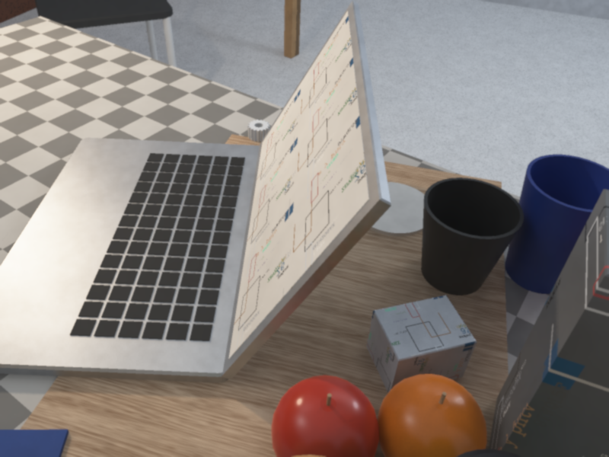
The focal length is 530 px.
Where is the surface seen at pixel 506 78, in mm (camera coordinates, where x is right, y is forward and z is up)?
(1000, 2614, 740)

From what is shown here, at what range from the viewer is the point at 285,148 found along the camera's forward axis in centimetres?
51.8

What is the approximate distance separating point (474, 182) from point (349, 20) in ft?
0.635

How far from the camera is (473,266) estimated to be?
1.479 feet

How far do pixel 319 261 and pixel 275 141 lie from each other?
0.907ft

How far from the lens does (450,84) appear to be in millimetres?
2544

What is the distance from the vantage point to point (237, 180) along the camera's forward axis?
0.584 m

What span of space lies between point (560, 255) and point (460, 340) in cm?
13.7

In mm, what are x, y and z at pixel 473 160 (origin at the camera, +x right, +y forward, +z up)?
(655, 2046, 264)

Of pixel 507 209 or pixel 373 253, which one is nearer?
pixel 507 209

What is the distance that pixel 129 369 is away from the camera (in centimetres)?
39.9

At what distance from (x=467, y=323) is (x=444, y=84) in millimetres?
2274

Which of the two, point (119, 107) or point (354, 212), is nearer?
point (354, 212)

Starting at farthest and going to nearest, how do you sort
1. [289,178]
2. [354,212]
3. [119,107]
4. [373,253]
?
[119,107]
[373,253]
[289,178]
[354,212]

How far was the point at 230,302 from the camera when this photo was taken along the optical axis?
452 millimetres

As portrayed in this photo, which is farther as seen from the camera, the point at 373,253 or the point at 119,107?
the point at 119,107

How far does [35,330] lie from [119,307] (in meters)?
0.066

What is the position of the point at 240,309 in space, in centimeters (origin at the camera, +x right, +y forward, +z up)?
(-5.1, 42.4, -6.5)

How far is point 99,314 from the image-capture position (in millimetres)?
437

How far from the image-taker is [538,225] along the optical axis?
44.6 centimetres

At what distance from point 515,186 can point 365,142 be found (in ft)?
5.730

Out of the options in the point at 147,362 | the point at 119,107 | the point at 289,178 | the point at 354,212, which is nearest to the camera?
the point at 354,212

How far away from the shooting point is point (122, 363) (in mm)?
402
